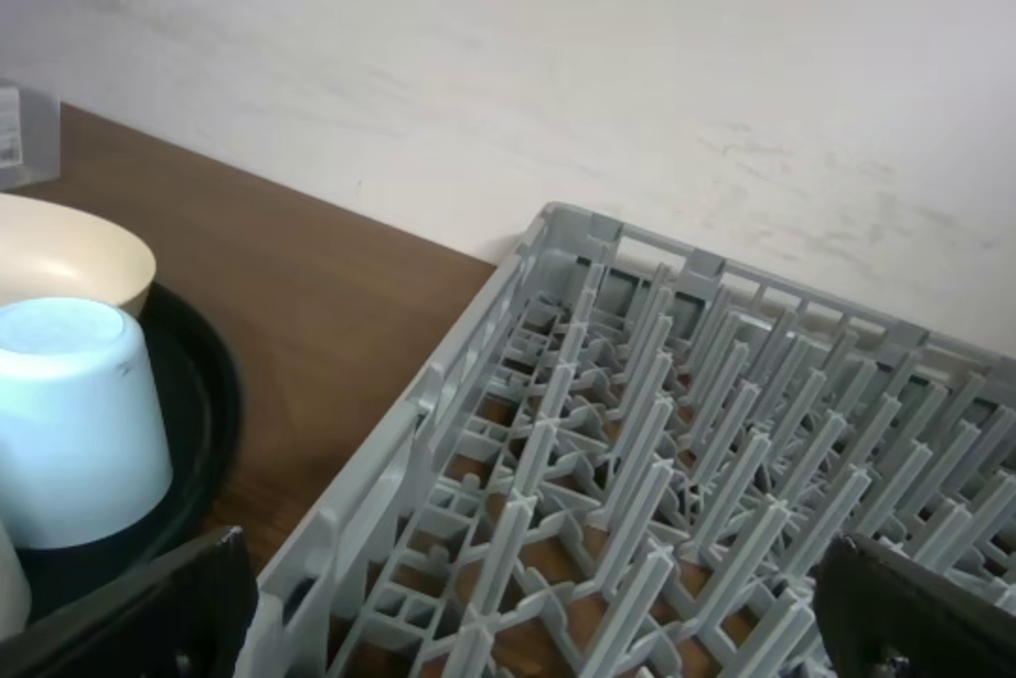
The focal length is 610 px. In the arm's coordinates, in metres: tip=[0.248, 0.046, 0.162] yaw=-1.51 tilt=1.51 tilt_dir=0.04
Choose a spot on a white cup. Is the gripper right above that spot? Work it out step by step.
White cup: at (63, 432)
Where the gripper would land: below the image
Error right in the image ≈ -0.156 m
Error up in the image ≈ 0.119 m
Image right, in the arm's axes = (cos(yaw), sin(yaw)) = (cos(-1.51), sin(-1.51)) = (0.061, -0.998)
Image up, in the arm's axes = (-sin(yaw), cos(yaw)) = (0.998, 0.061)
Move = error right × image right + error up × image up = -0.156 × (0.061, -0.998) + 0.119 × (0.998, 0.061) = (0.109, 0.163) m
New position = tip + move = (0.248, 0.046) + (0.109, 0.163) = (0.357, 0.209) m
Length of the move = √(0.109² + 0.163²) = 0.196 m
Lined up (within 0.02 m)? 0.196 ≥ 0.02, so no
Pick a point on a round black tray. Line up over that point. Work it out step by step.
Round black tray: at (196, 379)
Where the gripper would land: below the image
Error right in the image ≈ -0.163 m
Error up in the image ≈ 0.237 m
Image right, in the arm's axes = (cos(yaw), sin(yaw)) = (cos(-1.51), sin(-1.51)) = (0.061, -0.998)
Image up, in the arm's axes = (-sin(yaw), cos(yaw)) = (0.998, 0.061)
Move = error right × image right + error up × image up = -0.163 × (0.061, -0.998) + 0.237 × (0.998, 0.061) = (0.227, 0.177) m
New position = tip + move = (0.248, 0.046) + (0.227, 0.177) = (0.475, 0.223) m
Length of the move = √(0.227² + 0.177²) = 0.288 m
Lined up before the move (within 0.02 m)? 0.288 ≥ 0.02, so no
